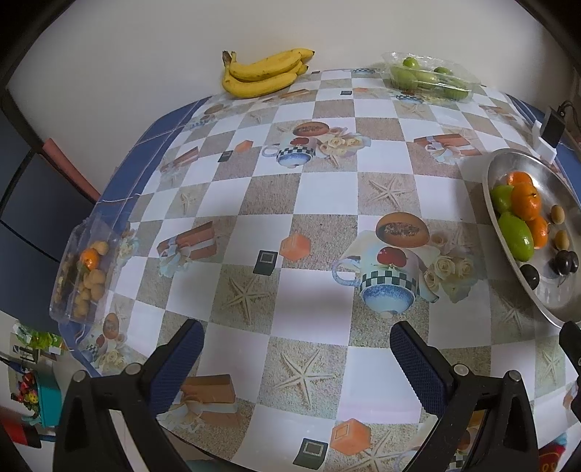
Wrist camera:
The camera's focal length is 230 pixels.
distance between the surface at x=108, y=329 and the surface at x=109, y=227: 22.0cm
the surface at x=237, y=435 depth from viewpoint: 13.1cm
closer: the surface at x=108, y=329 or the surface at x=109, y=227: the surface at x=108, y=329
